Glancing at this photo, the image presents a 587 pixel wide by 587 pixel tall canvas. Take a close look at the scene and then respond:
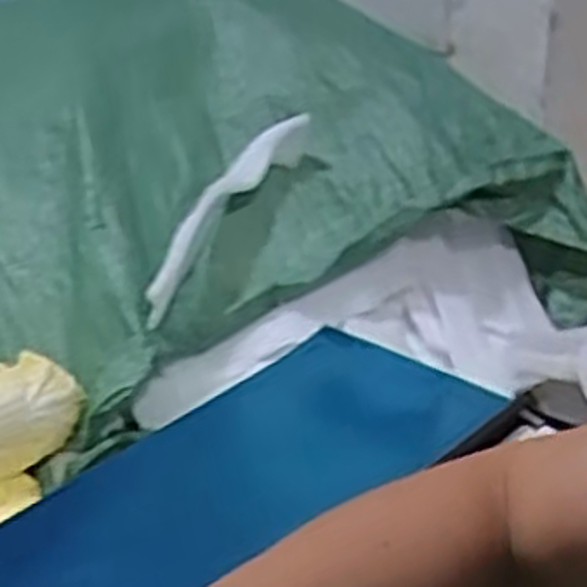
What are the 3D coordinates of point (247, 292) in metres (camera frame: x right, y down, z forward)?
(-0.042, -0.001, 0.981)

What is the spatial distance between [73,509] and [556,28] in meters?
0.807

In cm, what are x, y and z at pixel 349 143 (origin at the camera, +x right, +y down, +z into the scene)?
(5.1, -13.8, 100.4)

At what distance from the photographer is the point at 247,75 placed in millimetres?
1021

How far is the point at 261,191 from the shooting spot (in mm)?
1000

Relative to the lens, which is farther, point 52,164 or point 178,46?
point 178,46

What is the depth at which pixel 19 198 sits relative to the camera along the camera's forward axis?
3.235 feet

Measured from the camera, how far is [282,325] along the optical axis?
986 millimetres

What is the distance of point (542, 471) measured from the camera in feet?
1.349

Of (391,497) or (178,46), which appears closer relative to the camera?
(391,497)

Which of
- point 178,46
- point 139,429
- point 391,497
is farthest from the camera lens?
point 178,46

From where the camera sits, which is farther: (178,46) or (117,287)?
(178,46)

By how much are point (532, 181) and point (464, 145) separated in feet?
0.238

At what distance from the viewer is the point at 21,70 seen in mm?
1095

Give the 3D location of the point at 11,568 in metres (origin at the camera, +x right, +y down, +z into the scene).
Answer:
(-0.159, 0.156, 0.592)

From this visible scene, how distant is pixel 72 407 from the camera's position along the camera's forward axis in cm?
86.9

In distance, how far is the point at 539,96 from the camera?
1220 millimetres

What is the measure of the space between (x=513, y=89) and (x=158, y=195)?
44.7 cm

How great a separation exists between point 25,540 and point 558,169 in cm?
60.9

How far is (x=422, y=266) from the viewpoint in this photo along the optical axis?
1.048 meters

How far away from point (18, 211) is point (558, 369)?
0.526m

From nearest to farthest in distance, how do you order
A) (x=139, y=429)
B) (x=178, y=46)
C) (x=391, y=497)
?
1. (x=391, y=497)
2. (x=139, y=429)
3. (x=178, y=46)

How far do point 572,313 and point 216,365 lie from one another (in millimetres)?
343
